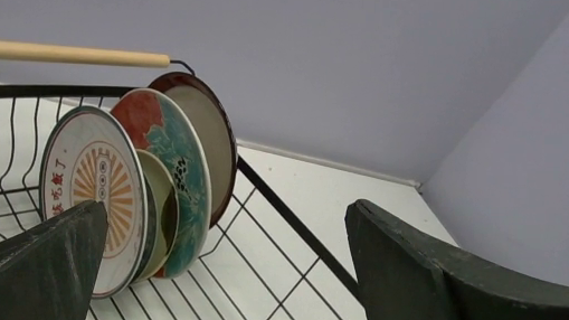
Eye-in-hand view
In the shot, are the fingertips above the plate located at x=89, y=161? No.
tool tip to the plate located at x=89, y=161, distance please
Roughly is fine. 35 cm.
